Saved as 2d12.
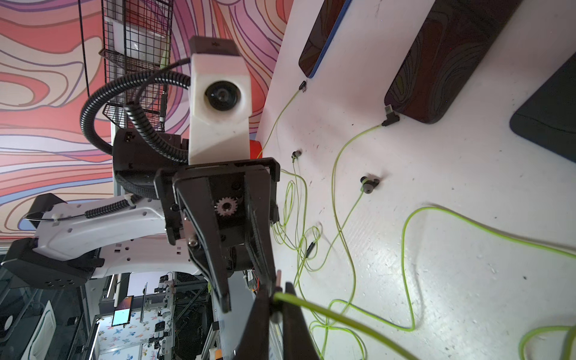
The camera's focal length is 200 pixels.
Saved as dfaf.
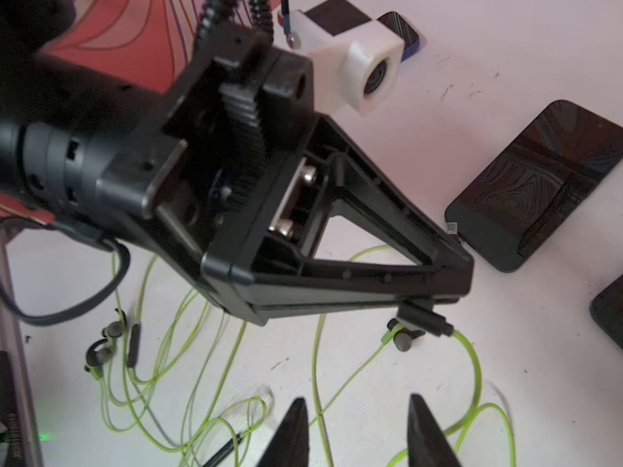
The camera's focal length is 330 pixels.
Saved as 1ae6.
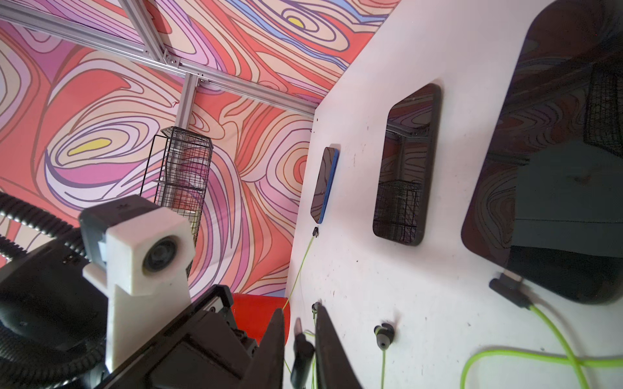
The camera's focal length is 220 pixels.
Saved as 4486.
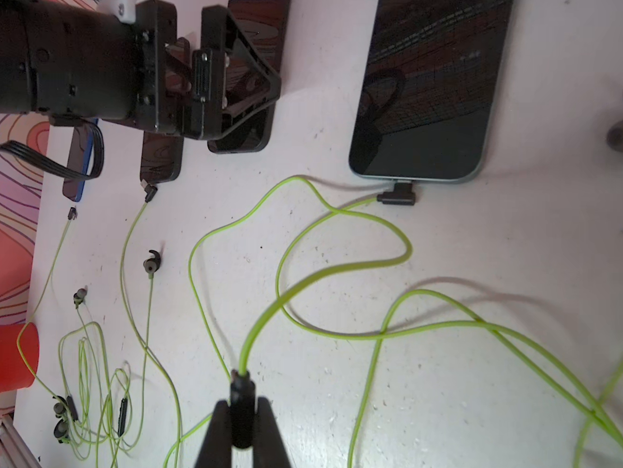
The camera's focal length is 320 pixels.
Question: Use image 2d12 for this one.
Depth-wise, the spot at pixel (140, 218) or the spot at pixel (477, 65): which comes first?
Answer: the spot at pixel (477, 65)

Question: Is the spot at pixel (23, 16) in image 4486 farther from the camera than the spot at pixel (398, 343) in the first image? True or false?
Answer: false

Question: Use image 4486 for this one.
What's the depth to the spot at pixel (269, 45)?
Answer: 26.5 cm

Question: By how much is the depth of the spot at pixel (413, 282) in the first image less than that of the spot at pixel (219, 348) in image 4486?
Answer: 4.6 cm

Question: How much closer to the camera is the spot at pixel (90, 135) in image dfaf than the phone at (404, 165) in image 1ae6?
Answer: 11.3 cm

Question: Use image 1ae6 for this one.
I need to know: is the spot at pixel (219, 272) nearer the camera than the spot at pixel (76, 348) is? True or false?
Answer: false

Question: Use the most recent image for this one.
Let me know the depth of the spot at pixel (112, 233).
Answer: 38.2 cm

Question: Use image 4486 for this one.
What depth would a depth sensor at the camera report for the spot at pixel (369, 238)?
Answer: 21.2 cm

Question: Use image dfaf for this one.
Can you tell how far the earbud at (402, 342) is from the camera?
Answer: 23.6 cm

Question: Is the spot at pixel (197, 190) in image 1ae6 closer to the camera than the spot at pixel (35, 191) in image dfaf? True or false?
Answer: false

